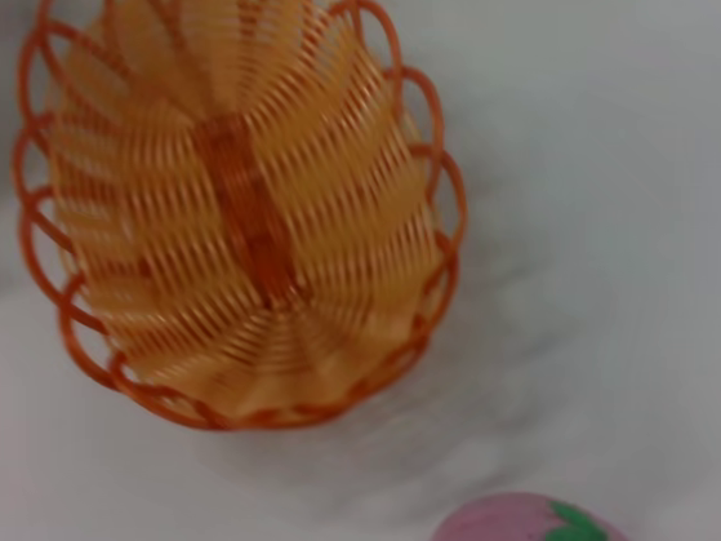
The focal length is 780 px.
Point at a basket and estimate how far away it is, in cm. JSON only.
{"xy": [245, 227], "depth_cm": 25.7}
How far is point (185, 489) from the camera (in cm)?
23.2
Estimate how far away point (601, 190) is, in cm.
26.5
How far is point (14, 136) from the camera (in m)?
0.287
